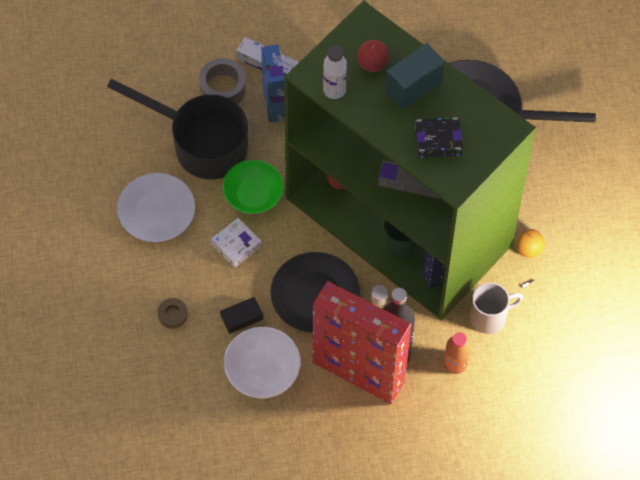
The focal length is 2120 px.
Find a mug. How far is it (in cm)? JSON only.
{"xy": [491, 307], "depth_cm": 463.9}
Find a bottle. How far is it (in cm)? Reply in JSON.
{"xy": [457, 353], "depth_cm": 448.5}
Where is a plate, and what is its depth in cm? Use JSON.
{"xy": [306, 285], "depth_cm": 465.9}
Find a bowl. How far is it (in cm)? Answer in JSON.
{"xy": [253, 186], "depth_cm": 476.9}
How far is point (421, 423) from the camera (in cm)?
451.9
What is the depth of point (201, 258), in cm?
469.1
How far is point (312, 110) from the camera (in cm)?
451.4
